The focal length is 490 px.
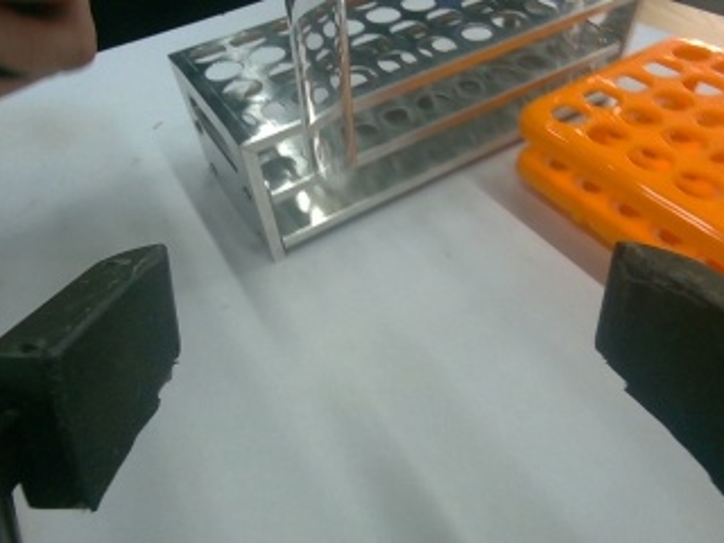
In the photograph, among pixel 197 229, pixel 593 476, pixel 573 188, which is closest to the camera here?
pixel 593 476

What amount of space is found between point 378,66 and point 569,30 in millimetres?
126

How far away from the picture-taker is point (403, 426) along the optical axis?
0.192 metres

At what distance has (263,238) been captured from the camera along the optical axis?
248 mm

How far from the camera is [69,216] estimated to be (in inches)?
11.37

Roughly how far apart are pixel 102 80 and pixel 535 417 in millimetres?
406

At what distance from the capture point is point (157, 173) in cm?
31.0

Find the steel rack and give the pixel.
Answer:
(406,107)

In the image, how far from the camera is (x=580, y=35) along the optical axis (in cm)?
28.1

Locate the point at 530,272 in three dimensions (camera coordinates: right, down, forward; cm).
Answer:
(8.1, 0.1, 23.9)

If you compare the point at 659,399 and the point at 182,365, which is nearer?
the point at 659,399

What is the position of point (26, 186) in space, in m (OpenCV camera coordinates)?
(-0.217, -0.055, 0.310)

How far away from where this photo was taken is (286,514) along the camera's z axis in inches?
6.83

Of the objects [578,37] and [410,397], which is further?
[578,37]

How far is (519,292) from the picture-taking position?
0.759ft

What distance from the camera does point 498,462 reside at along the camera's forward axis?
18.1 cm

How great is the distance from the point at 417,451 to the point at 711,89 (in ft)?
0.751

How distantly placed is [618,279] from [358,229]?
0.186 meters
